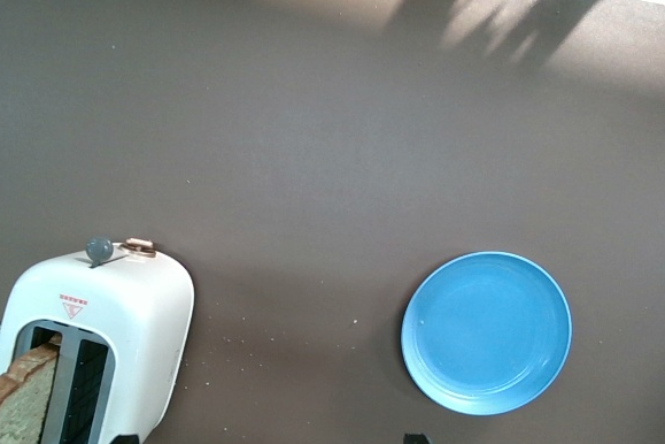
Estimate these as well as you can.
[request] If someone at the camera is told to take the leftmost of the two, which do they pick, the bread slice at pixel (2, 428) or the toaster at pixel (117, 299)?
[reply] the bread slice
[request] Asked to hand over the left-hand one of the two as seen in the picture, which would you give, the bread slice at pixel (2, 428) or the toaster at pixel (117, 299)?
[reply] the bread slice
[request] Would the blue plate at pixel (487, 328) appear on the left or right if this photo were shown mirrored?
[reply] left
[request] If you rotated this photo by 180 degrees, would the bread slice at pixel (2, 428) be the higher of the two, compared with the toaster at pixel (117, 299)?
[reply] yes
